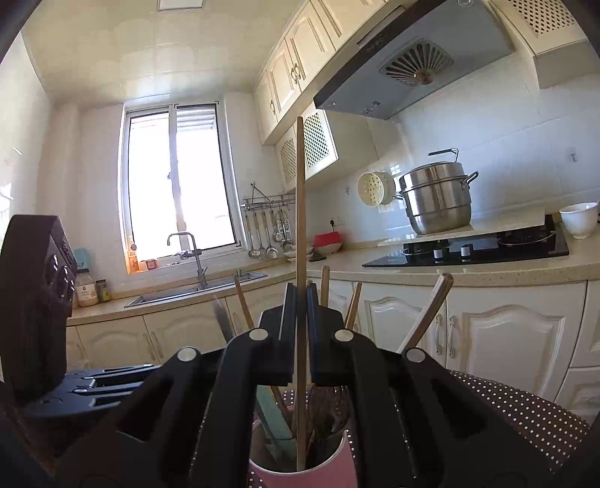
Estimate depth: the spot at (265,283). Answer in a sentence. In camera coordinates, the spot at (265,283) has a depth of 114.0cm.
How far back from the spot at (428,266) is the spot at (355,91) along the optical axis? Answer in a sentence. The depth offset of the spot at (355,91) relative to the spot at (428,266) is 24.8cm.
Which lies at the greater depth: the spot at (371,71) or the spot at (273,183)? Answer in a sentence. Between the spot at (371,71) and the spot at (273,183), the object deeper in the scene is the spot at (273,183).
